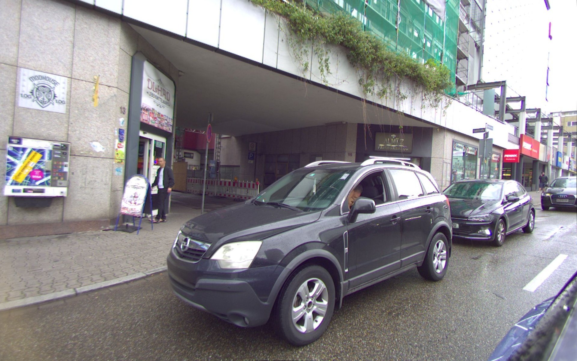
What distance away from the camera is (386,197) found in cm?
387

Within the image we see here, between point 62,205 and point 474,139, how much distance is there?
66.0 feet

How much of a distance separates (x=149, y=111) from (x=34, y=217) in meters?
3.30

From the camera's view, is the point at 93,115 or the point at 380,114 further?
the point at 380,114

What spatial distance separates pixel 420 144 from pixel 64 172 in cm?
1530

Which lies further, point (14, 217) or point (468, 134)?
point (468, 134)

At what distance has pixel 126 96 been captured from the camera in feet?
22.8

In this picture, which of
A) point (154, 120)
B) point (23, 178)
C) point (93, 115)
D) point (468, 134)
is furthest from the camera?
point (468, 134)

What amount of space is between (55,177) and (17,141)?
0.82 metres

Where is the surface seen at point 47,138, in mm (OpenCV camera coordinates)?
(-4444, -689, 5585)

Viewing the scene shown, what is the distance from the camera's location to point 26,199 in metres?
5.51

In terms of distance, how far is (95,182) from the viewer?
634cm

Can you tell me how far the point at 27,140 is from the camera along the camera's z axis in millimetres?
5452

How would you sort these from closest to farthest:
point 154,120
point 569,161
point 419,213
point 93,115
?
point 419,213
point 93,115
point 154,120
point 569,161

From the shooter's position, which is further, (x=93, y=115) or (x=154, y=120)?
(x=154, y=120)

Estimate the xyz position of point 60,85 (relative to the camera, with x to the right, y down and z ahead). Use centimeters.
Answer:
(-446, -174, 594)

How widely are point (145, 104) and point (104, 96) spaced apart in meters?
1.14

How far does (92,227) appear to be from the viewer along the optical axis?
20.7ft

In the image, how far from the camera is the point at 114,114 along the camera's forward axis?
6.52m

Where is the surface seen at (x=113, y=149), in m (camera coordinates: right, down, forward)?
(-3.72, -0.58, 6.49)

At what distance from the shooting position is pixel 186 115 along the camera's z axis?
17487 mm

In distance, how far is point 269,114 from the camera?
15.9 meters

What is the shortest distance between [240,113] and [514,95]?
23947 mm
